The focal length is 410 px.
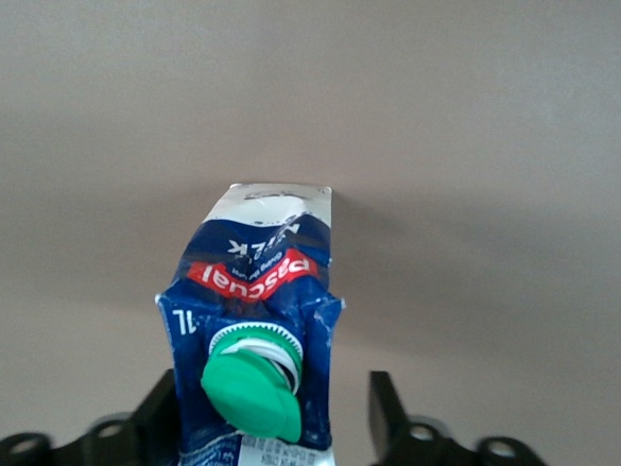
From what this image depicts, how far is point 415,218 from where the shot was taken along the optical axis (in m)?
0.311

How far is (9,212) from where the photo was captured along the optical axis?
12.29 inches

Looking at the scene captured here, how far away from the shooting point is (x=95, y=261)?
1.060 feet

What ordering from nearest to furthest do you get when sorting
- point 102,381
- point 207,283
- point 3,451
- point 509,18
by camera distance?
1. point 3,451
2. point 207,283
3. point 509,18
4. point 102,381

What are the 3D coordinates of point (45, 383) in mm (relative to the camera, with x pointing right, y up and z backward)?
(-235, -134, -358)

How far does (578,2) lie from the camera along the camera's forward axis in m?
0.268

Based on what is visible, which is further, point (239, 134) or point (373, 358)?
point (373, 358)

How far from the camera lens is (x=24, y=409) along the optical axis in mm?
366

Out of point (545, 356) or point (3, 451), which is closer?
point (3, 451)

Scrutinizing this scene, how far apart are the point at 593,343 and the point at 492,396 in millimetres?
95

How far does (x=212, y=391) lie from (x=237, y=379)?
1.1 cm

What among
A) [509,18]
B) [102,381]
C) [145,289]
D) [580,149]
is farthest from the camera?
[102,381]

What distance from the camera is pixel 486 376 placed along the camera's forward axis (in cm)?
35.1

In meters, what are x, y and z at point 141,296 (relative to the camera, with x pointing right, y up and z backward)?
(-0.137, -0.052, -0.332)

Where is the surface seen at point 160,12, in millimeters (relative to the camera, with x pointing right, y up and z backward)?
(-99, 146, -271)

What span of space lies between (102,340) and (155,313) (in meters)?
0.055

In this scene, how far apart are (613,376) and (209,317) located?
14.91 inches

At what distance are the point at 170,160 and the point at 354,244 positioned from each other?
0.493 ft

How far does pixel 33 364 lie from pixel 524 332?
42.1 cm

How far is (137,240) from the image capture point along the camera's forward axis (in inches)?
12.50

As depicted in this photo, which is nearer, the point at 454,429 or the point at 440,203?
the point at 440,203

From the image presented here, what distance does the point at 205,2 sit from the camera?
26.9cm

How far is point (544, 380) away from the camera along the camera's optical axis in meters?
0.352
